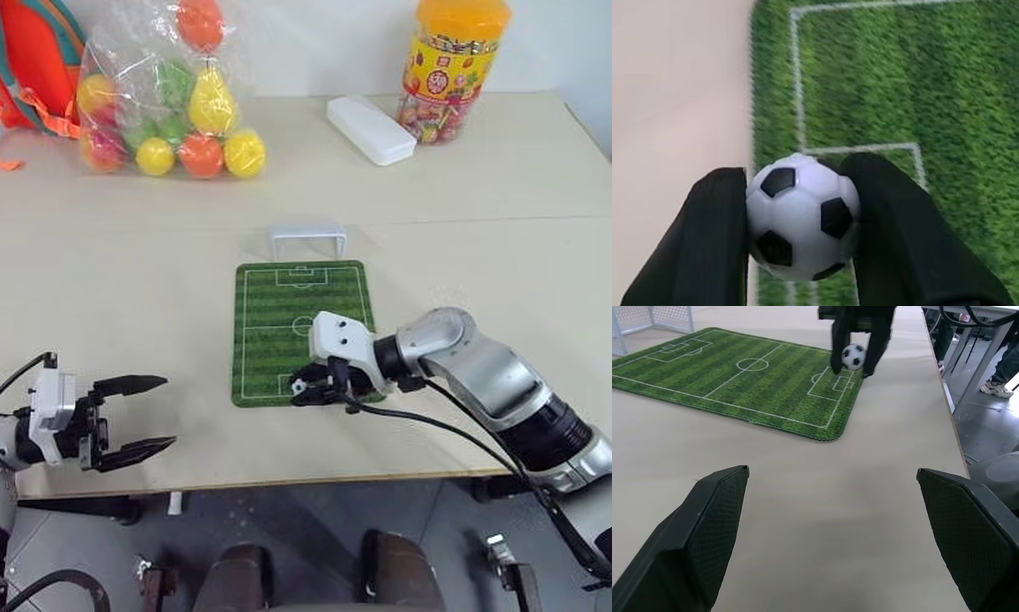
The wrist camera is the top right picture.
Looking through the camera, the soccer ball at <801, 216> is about 80 millimeters away.
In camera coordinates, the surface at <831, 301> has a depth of 117 millimeters.
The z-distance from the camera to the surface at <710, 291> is 63 millimeters.
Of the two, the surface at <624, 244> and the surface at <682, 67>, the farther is the surface at <682, 67>.
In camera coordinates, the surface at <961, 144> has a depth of 133 millimeters.
